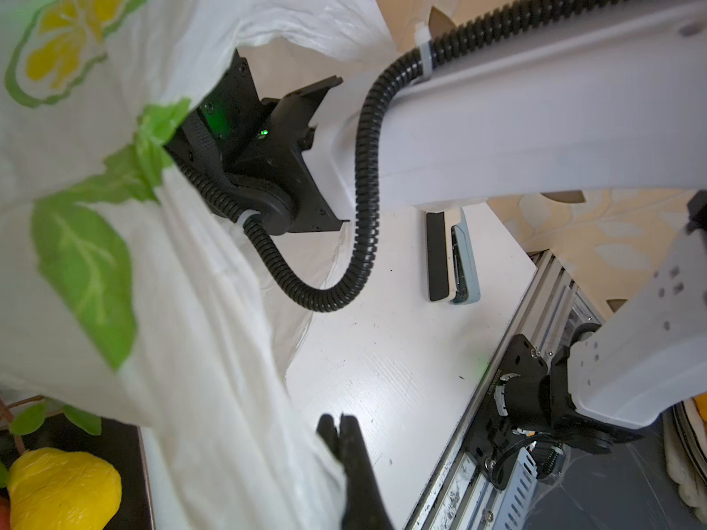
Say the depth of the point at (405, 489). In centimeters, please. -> 32.4 cm.
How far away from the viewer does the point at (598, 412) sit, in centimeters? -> 27.2 cm.
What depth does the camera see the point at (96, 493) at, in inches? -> 7.0 in.
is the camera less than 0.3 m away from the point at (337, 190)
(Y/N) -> Y.
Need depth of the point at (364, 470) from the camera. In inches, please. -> 2.7 in.
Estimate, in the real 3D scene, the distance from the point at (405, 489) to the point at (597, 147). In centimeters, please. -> 34.8 cm.
